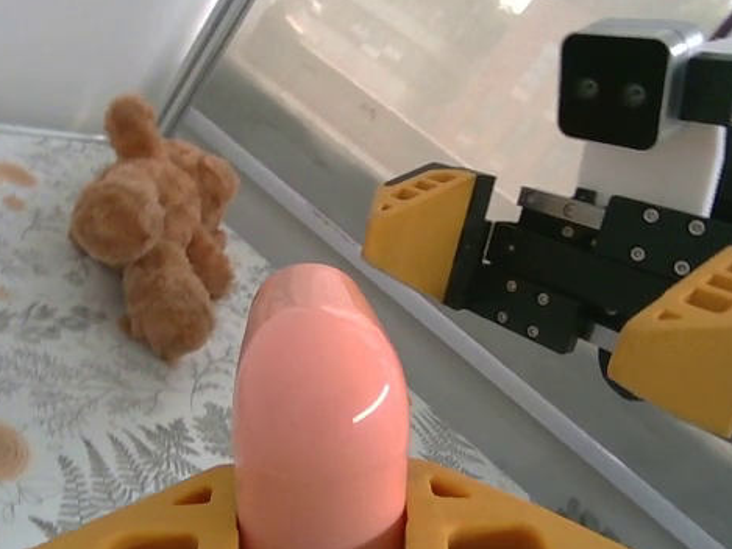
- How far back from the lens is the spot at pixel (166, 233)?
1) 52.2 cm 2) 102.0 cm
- 1
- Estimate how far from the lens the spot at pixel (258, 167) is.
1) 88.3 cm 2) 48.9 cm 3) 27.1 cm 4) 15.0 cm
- 1
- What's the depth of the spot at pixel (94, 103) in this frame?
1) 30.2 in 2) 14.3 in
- 1
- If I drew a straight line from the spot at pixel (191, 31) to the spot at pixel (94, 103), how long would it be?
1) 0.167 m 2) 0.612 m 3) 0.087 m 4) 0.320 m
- 1
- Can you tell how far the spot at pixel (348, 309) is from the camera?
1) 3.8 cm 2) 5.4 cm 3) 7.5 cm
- 3
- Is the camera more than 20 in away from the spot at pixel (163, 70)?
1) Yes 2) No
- 1
